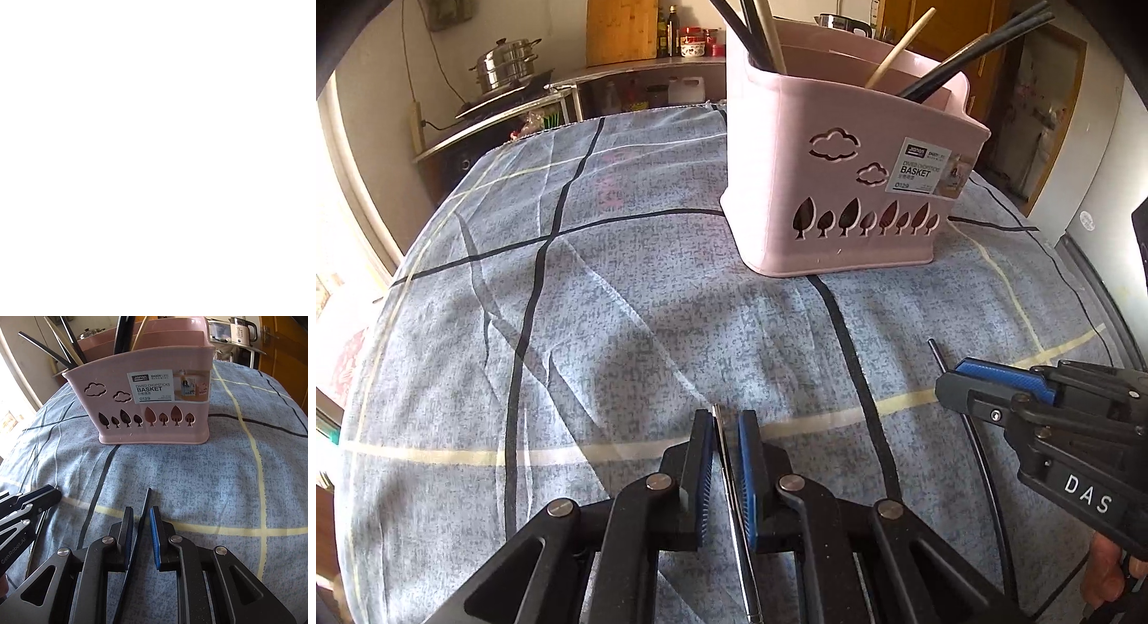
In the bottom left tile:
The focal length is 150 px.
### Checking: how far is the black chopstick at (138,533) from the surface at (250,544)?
10.1 cm

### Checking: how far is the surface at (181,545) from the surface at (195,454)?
10.3 cm

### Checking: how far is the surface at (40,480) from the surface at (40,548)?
10.0 cm

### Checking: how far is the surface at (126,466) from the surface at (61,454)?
11.1 cm

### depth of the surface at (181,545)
7.3 cm

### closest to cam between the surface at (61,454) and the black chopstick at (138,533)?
the black chopstick at (138,533)

